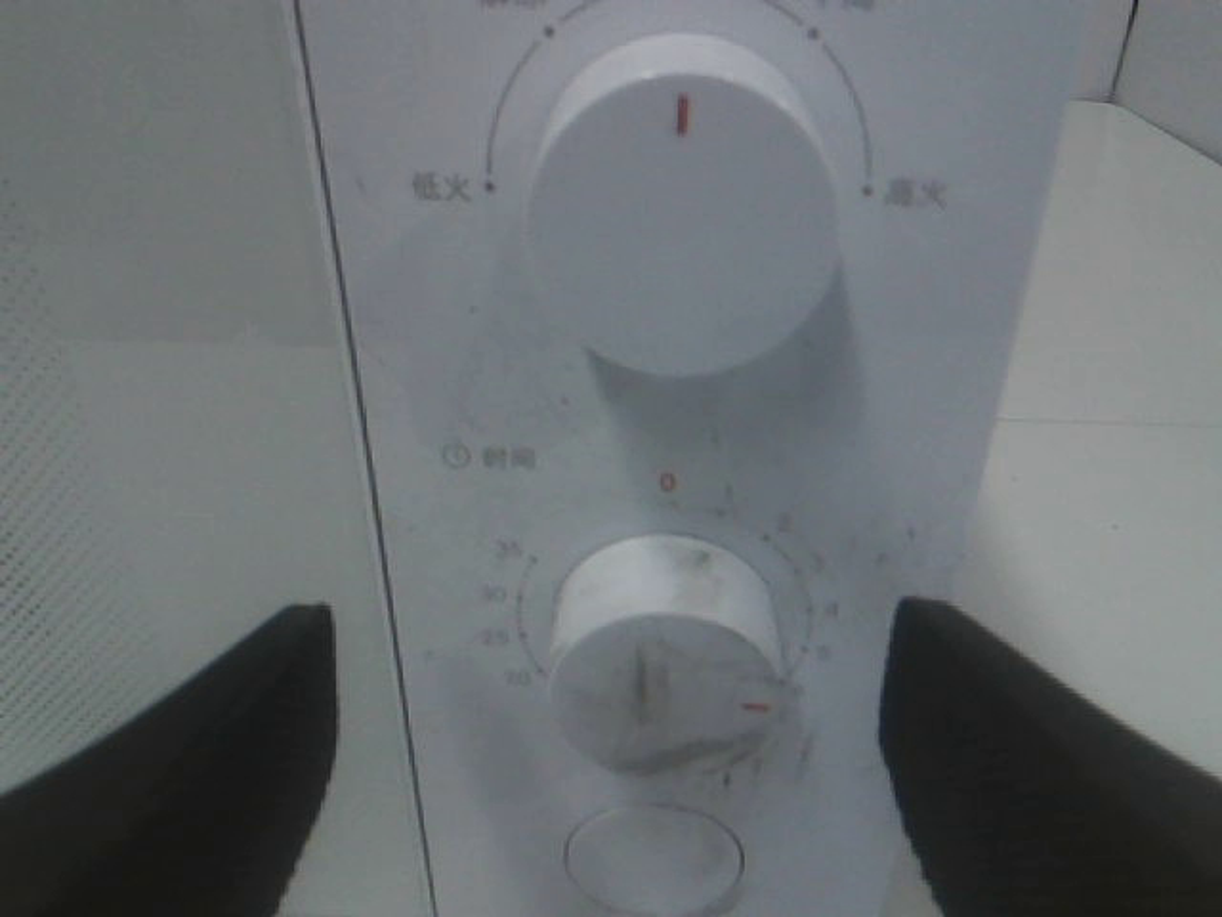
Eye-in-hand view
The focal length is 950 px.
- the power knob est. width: 3 centimeters
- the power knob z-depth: 11 centimeters
